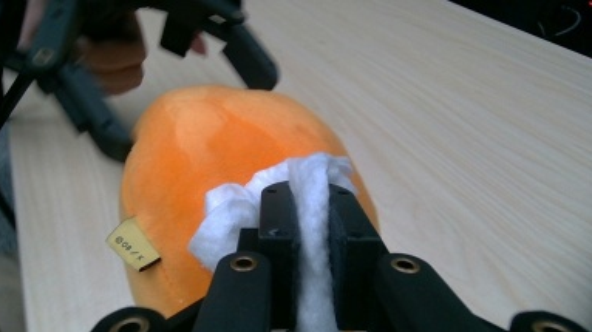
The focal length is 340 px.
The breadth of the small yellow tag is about 0.4 inches.
